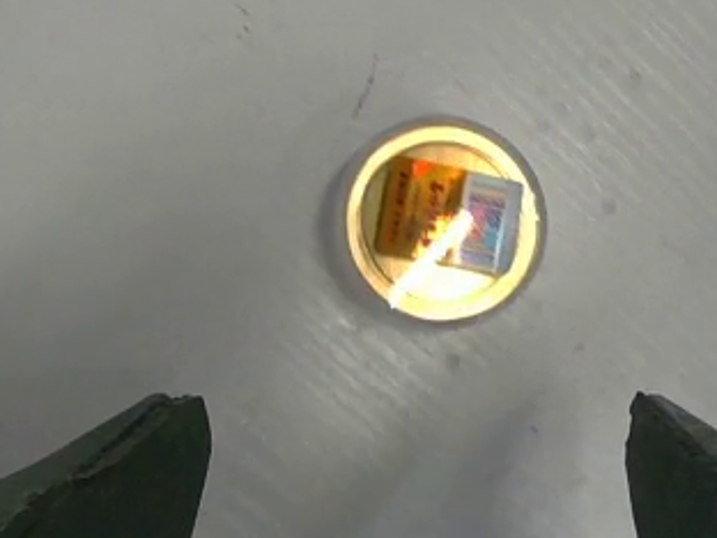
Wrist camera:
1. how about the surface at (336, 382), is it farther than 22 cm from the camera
No
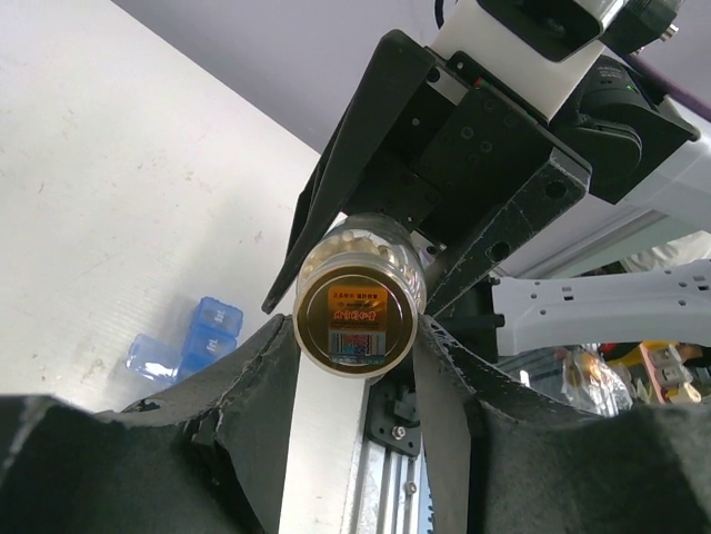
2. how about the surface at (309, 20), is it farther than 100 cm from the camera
No
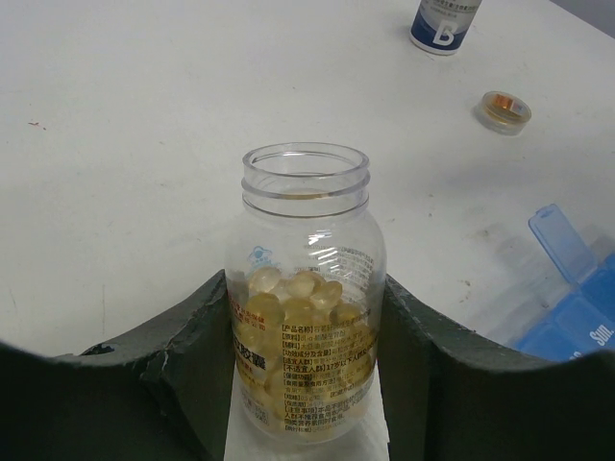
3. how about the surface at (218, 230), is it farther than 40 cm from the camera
No
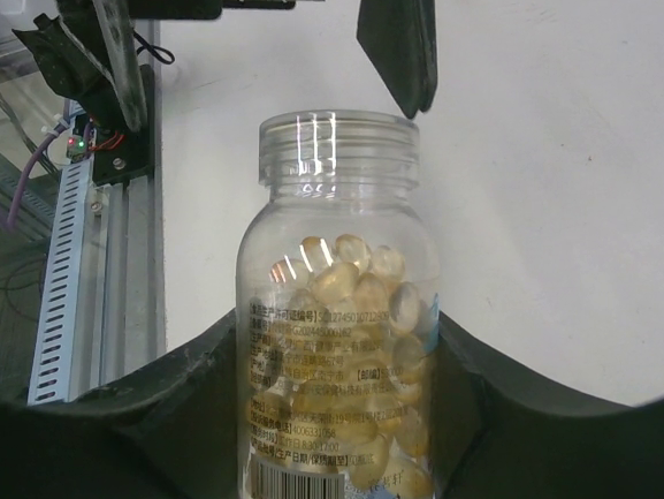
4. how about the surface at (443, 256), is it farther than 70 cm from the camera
No
